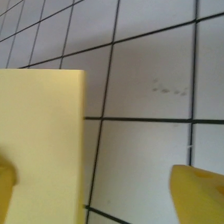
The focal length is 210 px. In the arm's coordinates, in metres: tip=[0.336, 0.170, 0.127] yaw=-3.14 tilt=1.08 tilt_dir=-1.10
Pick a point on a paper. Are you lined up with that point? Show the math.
Paper: at (38, 140)
Where the gripper would land if lowered vertically: (179, 185)
Offset right in the image ≈ -0.069 m
Offset up in the image ≈ 0.033 m
Image right, in the arm's axes = (cos(yaw), sin(yaw)) = (cos(-3.14), sin(-3.14)) = (-1.000, -0.002)
Image up, in the arm's axes = (-sin(yaw), cos(yaw)) = (0.002, -1.000)
Move = offset right * image right + offset up * image up = -0.069 * (-1.000, -0.002) + 0.033 * (0.002, -1.000) = (0.069, -0.033) m
Goal = tip + move = (0.336, 0.170) + (0.069, -0.033) = (0.405, 0.137) m
Length of the move = sqrt(0.069^2 + (-0.033)^2) = 0.076 m
Lined up (within 0.02 m)? 0.076 >= 0.02, so no
